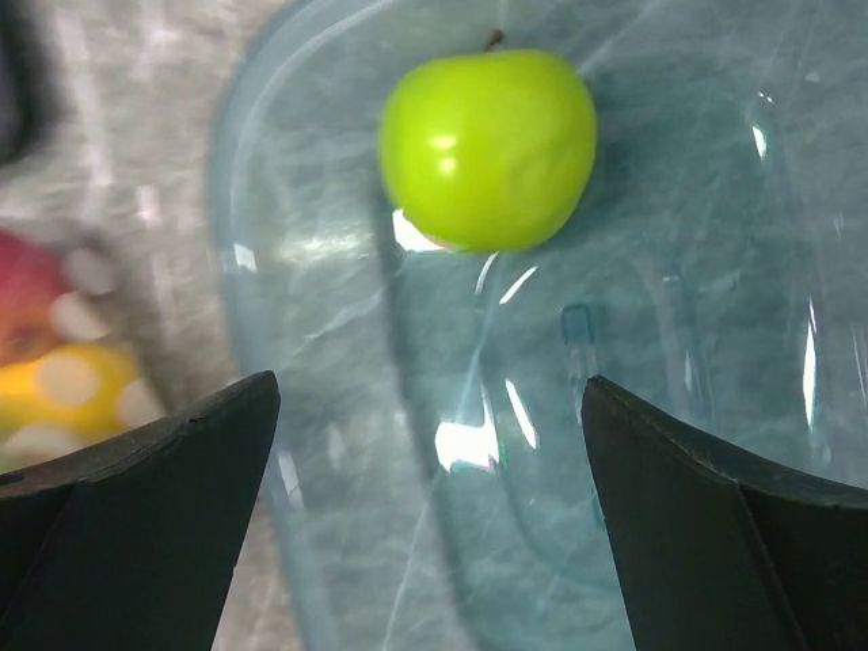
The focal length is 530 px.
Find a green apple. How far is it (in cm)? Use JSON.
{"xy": [486, 147], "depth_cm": 17.1}
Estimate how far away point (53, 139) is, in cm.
32.3
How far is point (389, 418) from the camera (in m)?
0.282
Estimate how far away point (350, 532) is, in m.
0.301
